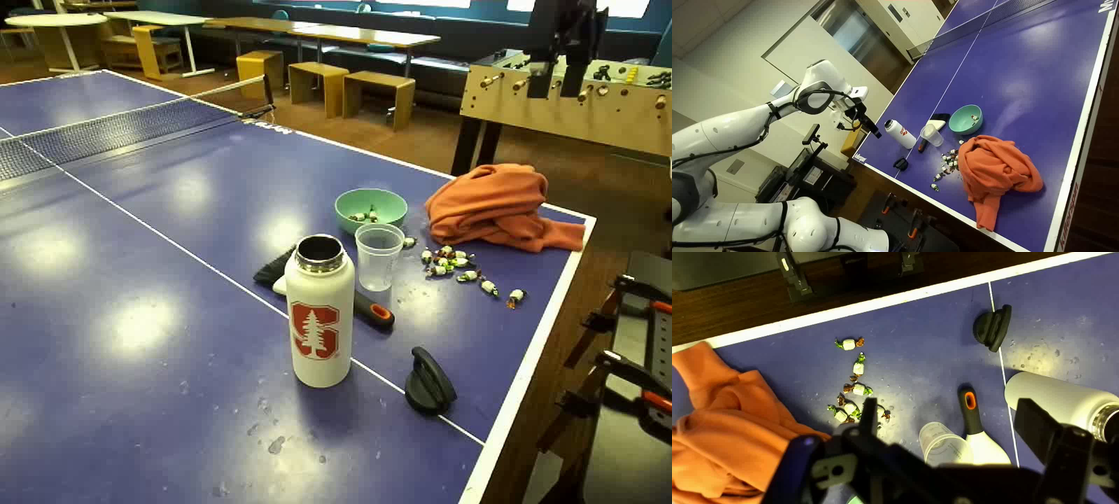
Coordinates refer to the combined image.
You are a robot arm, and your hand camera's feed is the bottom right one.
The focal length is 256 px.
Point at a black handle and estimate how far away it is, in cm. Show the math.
Location: (971, 416)
Endpoints: (964, 384), (975, 433)
Apparent size = sqrt((975 - 964)**2 + (433 - 384)**2) = 50 px
Real size ~ 11.1 cm
Distance from the camera = focal length * real size / apparent size = 256 * 11.1 / 50 = 56.8 cm
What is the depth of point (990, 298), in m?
0.538
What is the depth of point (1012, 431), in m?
0.611
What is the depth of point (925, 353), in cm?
53.7
